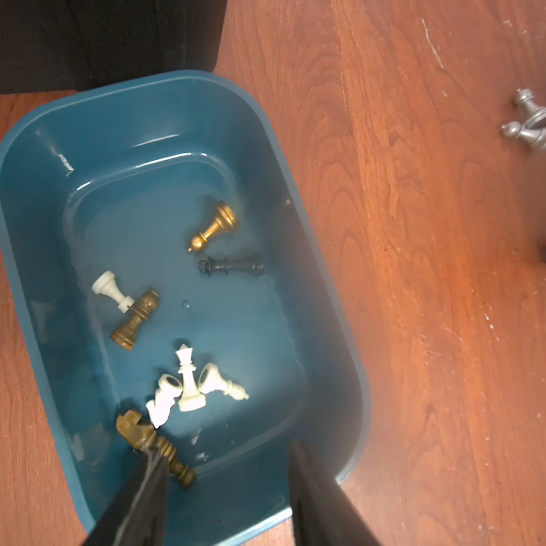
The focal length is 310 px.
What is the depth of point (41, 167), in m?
0.193
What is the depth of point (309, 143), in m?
0.267
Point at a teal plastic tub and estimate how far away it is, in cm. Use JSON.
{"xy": [114, 167], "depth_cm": 23.1}
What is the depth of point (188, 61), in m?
0.230
